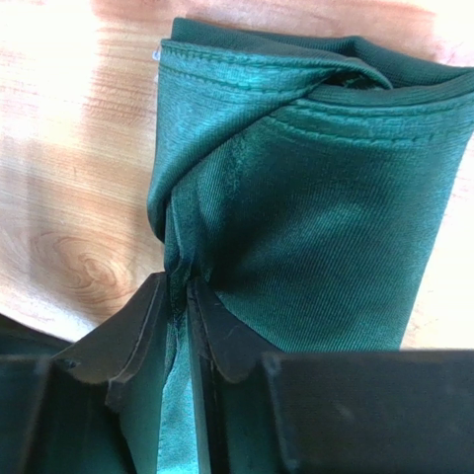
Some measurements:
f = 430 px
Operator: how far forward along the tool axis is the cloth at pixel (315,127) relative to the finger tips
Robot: 1.0 cm.
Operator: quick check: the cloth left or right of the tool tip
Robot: Right.
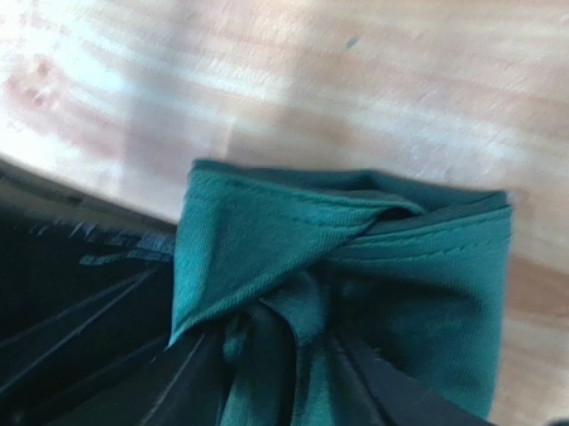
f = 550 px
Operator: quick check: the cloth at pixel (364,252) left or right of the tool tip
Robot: Right.
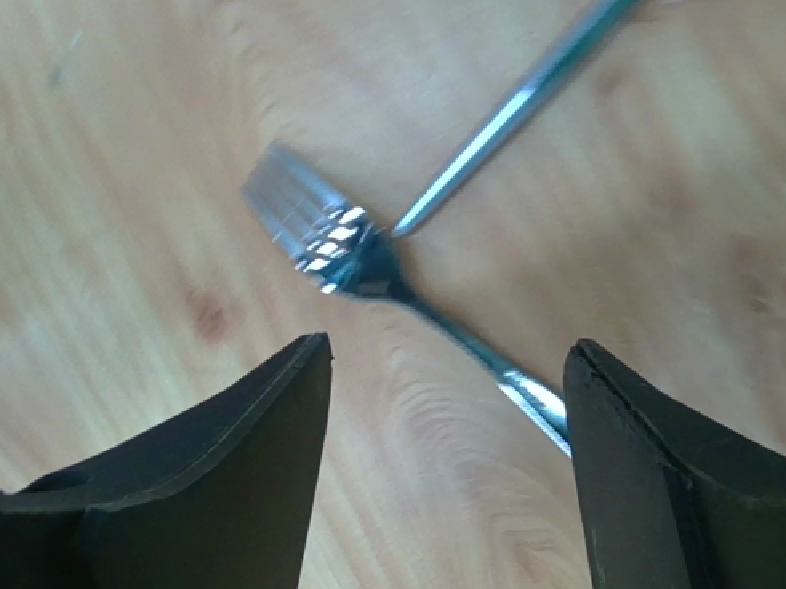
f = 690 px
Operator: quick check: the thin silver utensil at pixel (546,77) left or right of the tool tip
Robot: Right.
